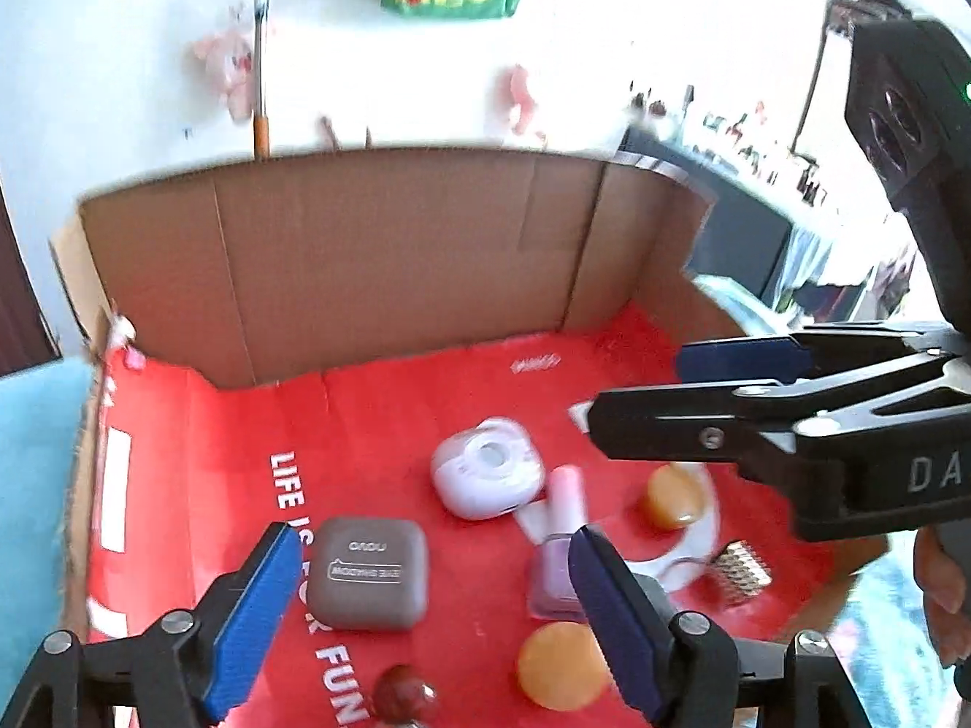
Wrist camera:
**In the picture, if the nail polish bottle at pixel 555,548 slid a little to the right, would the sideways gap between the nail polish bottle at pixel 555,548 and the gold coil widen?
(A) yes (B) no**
B

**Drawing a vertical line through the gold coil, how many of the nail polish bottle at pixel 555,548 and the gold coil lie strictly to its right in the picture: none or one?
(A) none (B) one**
A

